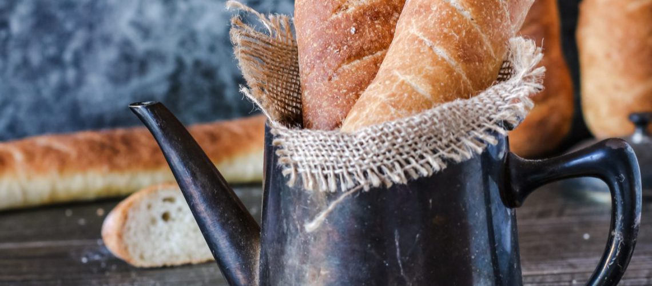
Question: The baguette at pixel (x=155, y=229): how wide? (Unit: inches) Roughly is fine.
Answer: About 2 inches, judging by the image.

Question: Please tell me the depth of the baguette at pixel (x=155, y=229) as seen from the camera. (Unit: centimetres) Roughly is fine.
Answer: Maybe 65 centimetres.

